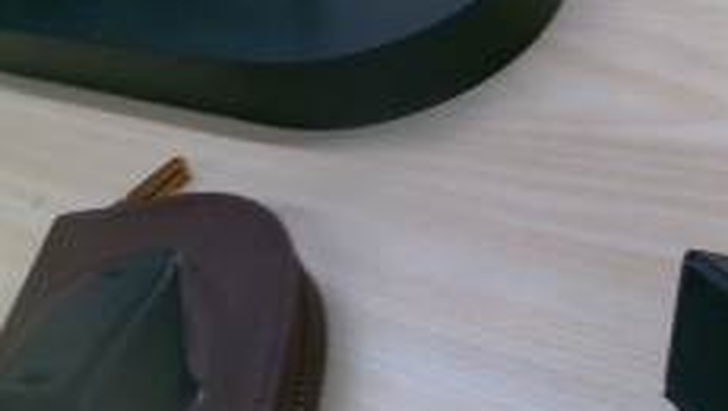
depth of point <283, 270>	16 cm
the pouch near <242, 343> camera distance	15 cm
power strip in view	no
